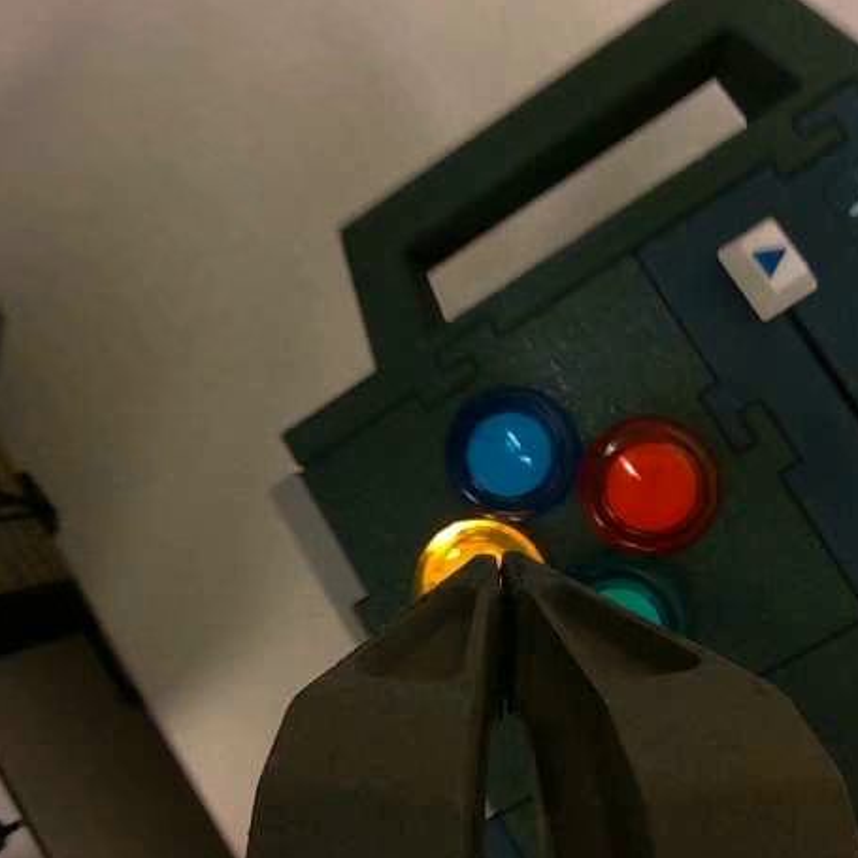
(1) Which side of the red button at pixel <651, 481>, right or left from the camera's view, is farther from the blue button at pixel <508, 447> for a hand to reach in?
Solution: Right.
(2) If the red button at pixel <651, 481> is struck on the side facing away from the blue button at pixel <508, 447>, which way does it get knocked from the camera's view, right or left?
Solution: Left.
